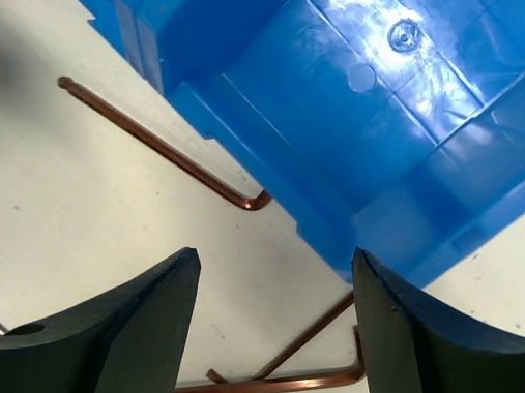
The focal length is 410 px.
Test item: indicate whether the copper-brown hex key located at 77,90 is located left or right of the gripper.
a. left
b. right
a
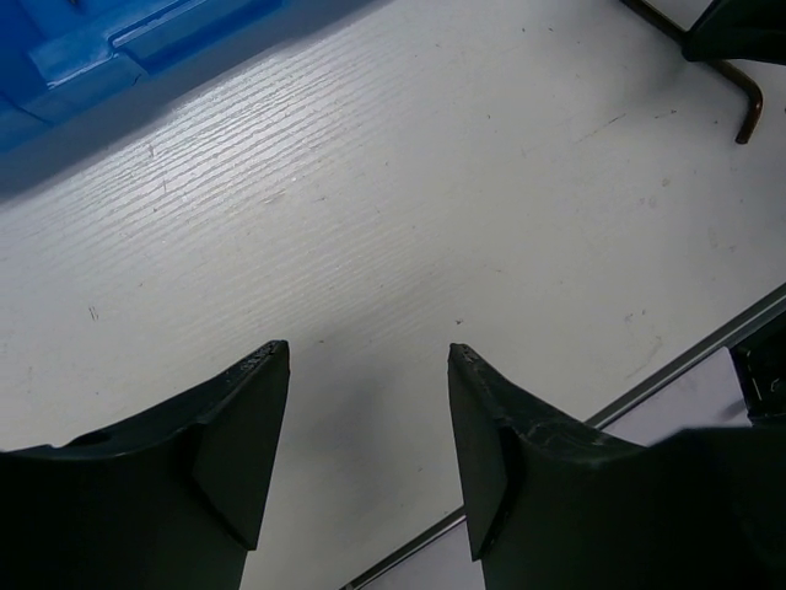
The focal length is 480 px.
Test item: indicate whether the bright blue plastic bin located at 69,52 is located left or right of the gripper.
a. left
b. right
a
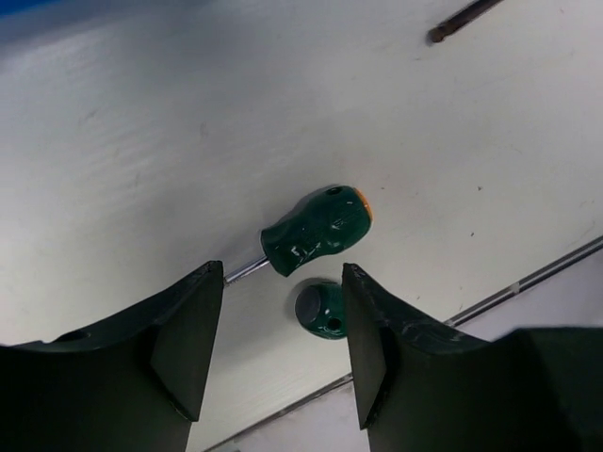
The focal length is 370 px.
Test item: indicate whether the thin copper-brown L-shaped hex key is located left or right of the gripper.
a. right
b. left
a
